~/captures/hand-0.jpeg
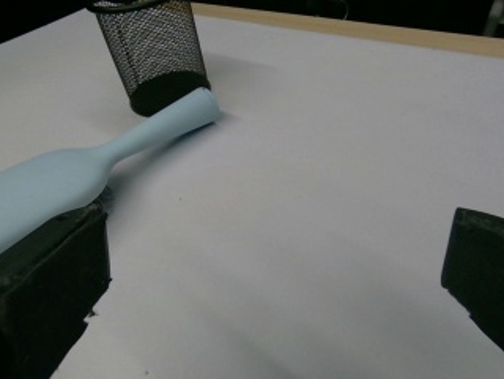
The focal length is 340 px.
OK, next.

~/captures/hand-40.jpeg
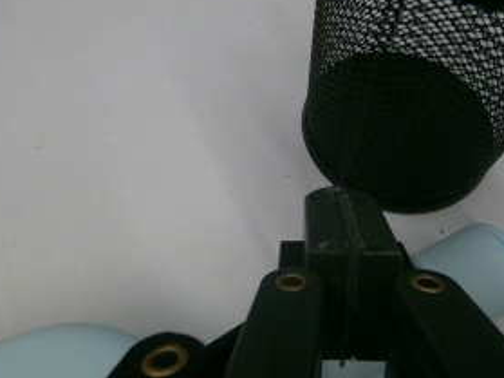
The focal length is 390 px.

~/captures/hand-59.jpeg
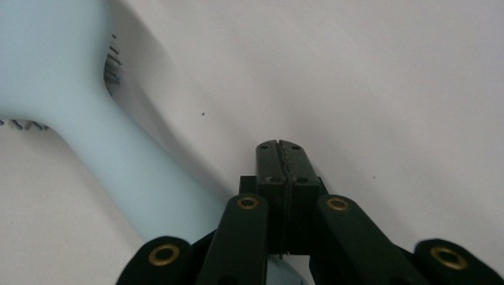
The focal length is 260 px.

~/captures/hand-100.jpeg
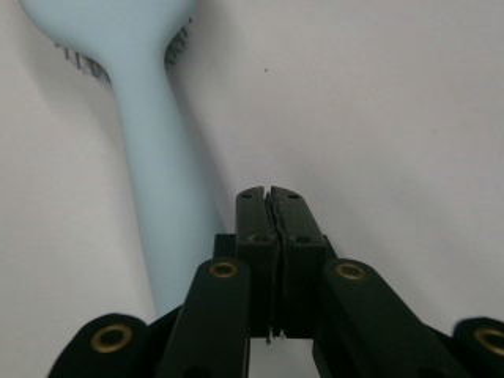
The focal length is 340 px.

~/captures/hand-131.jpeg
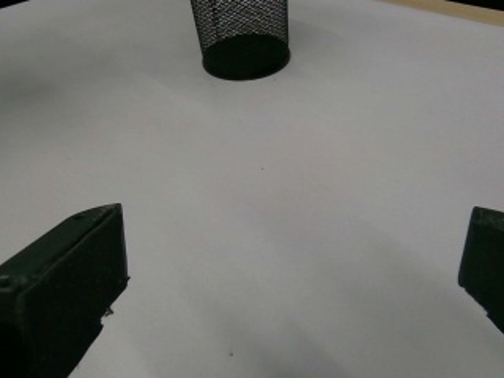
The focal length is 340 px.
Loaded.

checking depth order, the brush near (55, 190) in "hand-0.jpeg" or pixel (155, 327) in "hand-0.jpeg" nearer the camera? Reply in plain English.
The closer one is pixel (155, 327) in "hand-0.jpeg".
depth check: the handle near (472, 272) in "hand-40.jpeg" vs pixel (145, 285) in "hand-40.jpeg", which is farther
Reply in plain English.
That's pixel (145, 285) in "hand-40.jpeg".
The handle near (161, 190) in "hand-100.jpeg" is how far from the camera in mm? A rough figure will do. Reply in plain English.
119 millimeters, roughly.
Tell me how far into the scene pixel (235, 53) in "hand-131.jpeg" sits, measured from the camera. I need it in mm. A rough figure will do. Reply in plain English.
Close to 285 millimeters.
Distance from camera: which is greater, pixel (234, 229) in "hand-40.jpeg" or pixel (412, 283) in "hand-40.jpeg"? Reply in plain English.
I think pixel (234, 229) in "hand-40.jpeg".
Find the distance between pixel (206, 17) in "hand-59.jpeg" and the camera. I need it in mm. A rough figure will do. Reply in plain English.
I'd estimate 140 millimeters.
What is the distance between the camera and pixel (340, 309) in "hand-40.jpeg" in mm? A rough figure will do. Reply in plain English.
Roughly 74 millimeters.
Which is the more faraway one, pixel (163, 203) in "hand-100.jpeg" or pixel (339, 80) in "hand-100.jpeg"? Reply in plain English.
Pixel (339, 80) in "hand-100.jpeg" lies farther out.
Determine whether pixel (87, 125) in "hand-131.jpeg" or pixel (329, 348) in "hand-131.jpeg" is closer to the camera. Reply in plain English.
pixel (329, 348) in "hand-131.jpeg"
